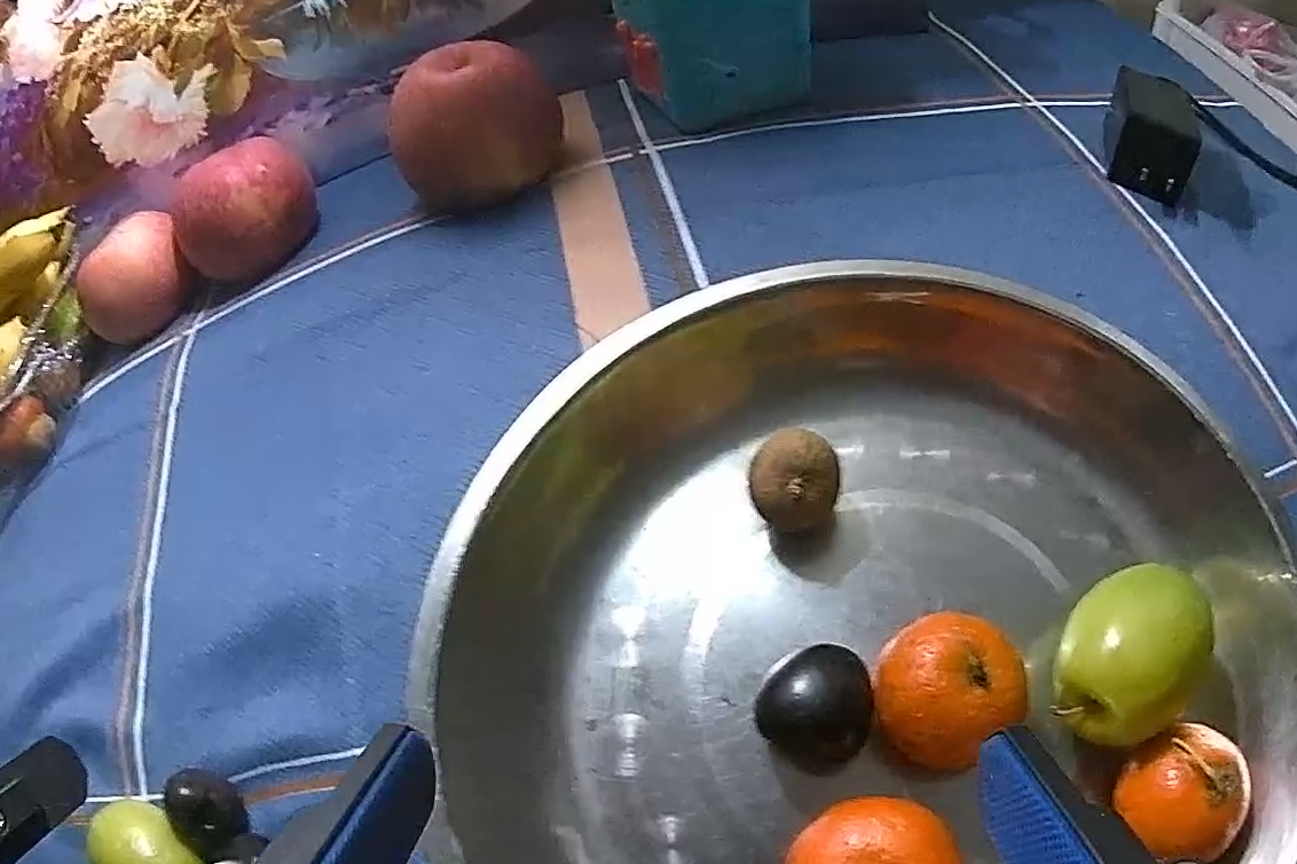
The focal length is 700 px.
If y counts upward from the bottom of the image, does min(y of the small brown fruit seen at (795, 477), y of the black adapter seen at (1152, 130)) equal the y of the small brown fruit seen at (795, 477)?
=> yes
Trimming the picture from its right side, which would disappear sooner: the small brown fruit seen at (795, 477) or the black adapter seen at (1152, 130)?
=> the black adapter
If a tool must reach the black adapter seen at (1152, 130) from the side not facing the small brown fruit seen at (795, 477), is that right or left, from the camera's view?
=> right
A caption banner slides in from one edge of the photo. From which edge, bottom or top, must it come to cover the black adapter seen at (1152, 130) before the small brown fruit seen at (795, 477)?
=> top
